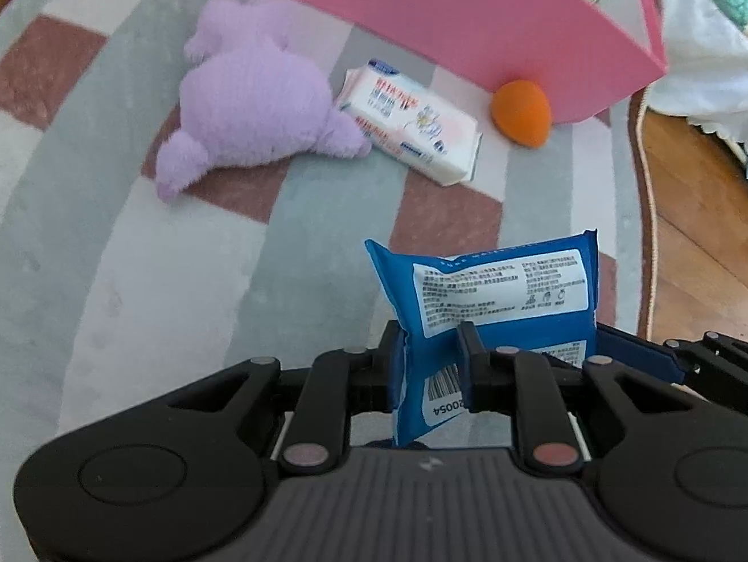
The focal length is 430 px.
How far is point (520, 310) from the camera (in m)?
0.171
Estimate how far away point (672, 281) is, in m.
0.370
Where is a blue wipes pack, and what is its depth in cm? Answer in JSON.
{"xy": [533, 295], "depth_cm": 17.5}
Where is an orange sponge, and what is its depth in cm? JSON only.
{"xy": [520, 110], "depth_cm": 27.0}
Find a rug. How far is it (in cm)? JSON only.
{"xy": [106, 295], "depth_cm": 14.7}
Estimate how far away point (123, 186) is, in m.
0.163
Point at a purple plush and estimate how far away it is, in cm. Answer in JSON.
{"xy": [258, 102], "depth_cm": 17.0}
